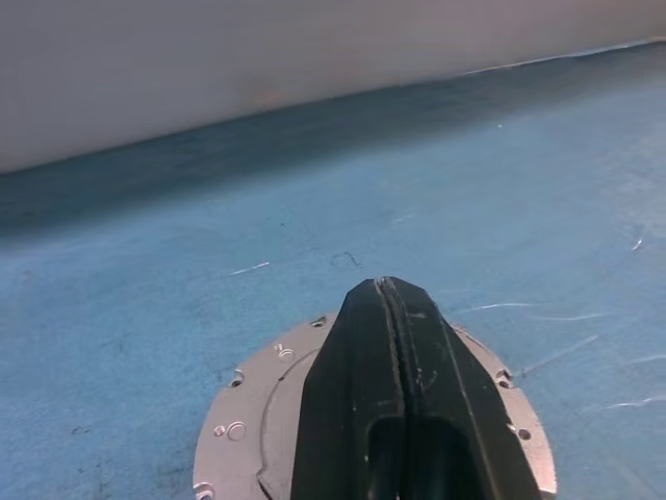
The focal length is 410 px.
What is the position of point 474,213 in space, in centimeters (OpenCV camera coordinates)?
(9.3, -2.6, 27.1)

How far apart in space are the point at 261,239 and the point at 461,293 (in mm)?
127

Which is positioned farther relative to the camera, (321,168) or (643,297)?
(321,168)

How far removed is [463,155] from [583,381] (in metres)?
0.22

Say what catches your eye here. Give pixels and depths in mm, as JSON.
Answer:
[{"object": "lid", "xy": [244, 416], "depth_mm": 110}]

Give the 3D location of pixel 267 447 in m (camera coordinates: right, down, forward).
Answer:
(-0.017, 0.049, 0.102)

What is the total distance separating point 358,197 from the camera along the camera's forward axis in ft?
0.97

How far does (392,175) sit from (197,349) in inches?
7.77

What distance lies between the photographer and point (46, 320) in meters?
0.22

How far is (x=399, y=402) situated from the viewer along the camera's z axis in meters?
0.06

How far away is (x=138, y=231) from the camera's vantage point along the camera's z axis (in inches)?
11.07

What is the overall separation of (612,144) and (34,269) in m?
0.44

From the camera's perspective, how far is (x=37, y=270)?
0.836 ft

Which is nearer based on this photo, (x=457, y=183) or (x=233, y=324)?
(x=233, y=324)

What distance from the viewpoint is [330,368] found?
2.82 inches

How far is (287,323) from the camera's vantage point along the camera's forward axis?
0.674 feet

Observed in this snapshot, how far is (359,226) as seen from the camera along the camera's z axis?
0.27 m

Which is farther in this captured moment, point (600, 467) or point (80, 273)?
point (80, 273)
